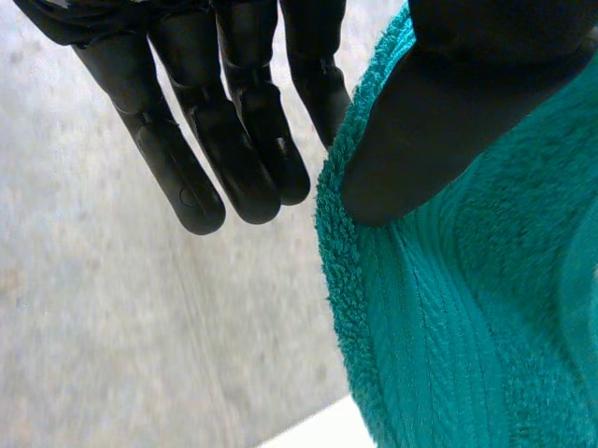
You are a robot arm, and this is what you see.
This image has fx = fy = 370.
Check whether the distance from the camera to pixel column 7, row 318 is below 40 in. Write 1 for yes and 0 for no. 1
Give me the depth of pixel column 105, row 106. approximately 65.4 cm
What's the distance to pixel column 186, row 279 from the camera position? approximately 66.9 cm
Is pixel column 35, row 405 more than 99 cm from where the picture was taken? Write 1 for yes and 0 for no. 0
